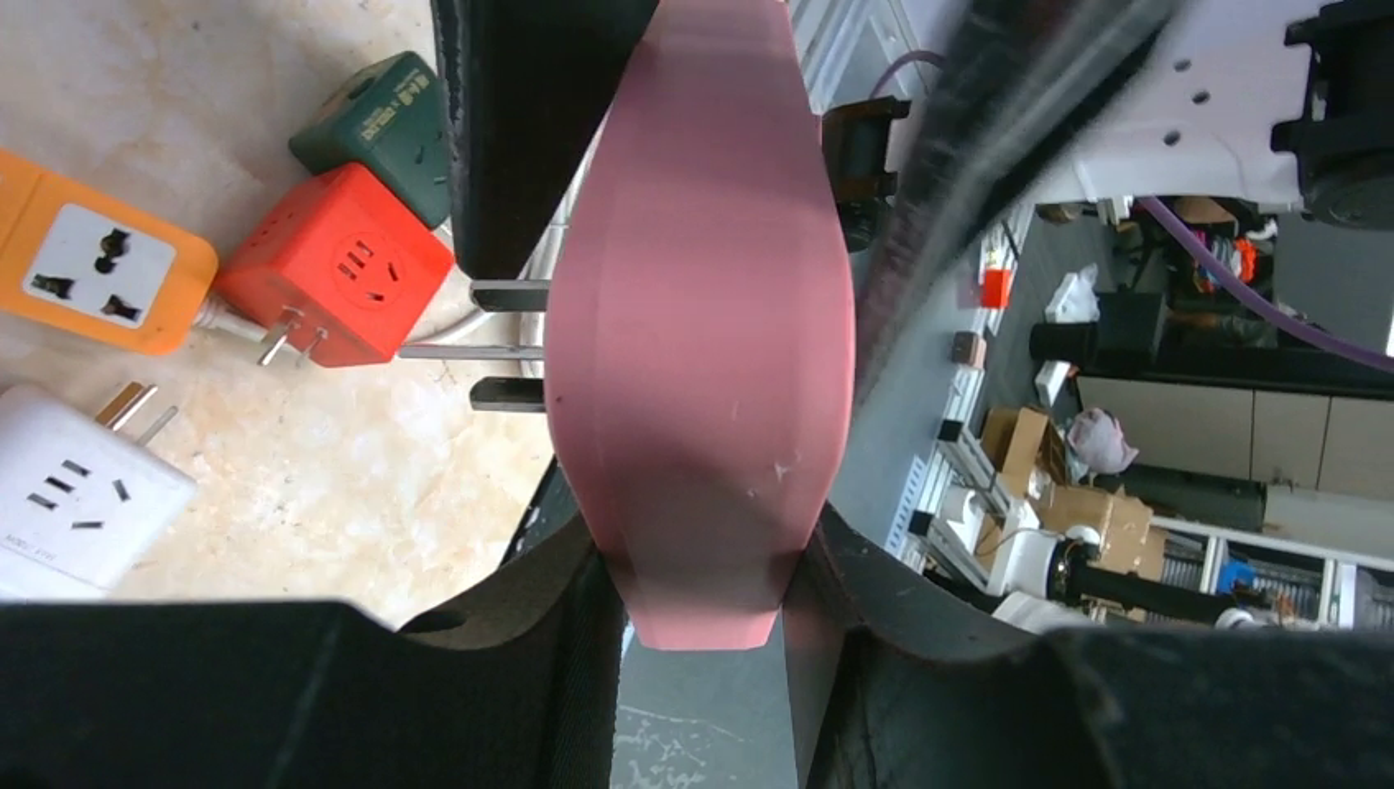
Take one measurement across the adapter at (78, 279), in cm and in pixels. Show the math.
Actual size ≈ 4.8 cm
Endpoints: (59, 326), (113, 199)
Size in pixels = √((113 − 59)² + (326 − 199)²) = 138 px
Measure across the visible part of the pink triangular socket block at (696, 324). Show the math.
Actual size ≈ 2.9 cm
Endpoints: (548, 324), (852, 324)
Size in pixels = 852 − 548 = 304 px
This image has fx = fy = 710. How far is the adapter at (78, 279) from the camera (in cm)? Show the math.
Depth = focal length × actual size / size in pixels = 710 × 4.8 / 138 = 24.7 cm
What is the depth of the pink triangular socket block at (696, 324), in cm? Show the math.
Depth = focal length × actual size / size in pixels = 710 × 2.9 / 304 = 6.8 cm
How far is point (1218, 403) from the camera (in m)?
3.508
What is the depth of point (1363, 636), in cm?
3.5
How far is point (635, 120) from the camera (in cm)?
8.8
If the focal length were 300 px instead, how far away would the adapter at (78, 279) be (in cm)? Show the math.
Depth = focal length × actual size / size in pixels = 300 × 4.8 / 138 = 10.4 cm
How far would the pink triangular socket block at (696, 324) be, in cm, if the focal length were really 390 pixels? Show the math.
Depth = focal length × actual size / size in pixels = 390 × 2.9 / 304 = 3.7 cm
